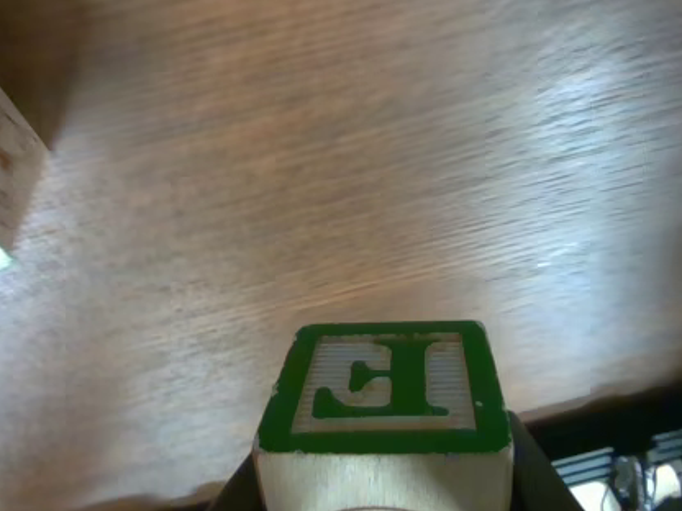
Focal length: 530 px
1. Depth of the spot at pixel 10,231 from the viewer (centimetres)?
9.9 centimetres.
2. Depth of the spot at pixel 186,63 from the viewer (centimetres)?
10.5 centimetres.
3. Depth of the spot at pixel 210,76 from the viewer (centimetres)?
10.8 centimetres.
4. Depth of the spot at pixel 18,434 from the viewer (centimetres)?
20.4 centimetres.
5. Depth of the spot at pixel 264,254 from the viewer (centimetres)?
14.9 centimetres.
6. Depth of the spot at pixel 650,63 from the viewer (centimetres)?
11.7 centimetres.
